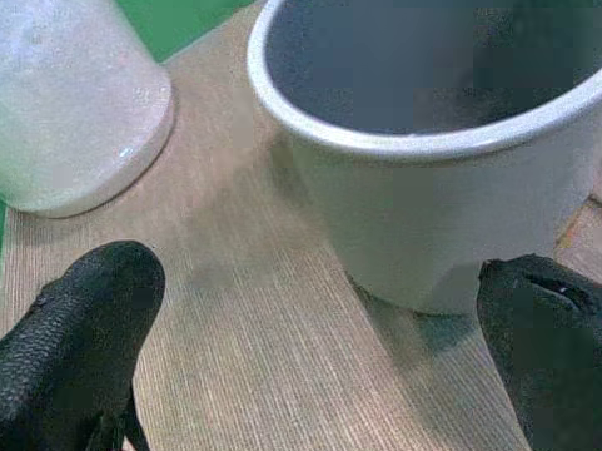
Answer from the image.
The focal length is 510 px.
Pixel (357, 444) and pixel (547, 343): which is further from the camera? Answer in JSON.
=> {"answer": "pixel (357, 444)"}
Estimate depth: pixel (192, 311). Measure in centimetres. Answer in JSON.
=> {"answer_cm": 20.4}
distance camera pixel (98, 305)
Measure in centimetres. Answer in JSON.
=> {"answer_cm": 7.4}
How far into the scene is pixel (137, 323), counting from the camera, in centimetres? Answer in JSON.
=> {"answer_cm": 8.7}
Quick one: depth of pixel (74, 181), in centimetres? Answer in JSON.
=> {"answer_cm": 24.3}
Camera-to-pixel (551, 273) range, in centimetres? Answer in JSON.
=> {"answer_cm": 8.5}
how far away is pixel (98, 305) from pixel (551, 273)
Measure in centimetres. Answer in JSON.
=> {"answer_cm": 7.2}
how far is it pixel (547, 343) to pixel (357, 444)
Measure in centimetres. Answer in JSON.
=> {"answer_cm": 9.4}
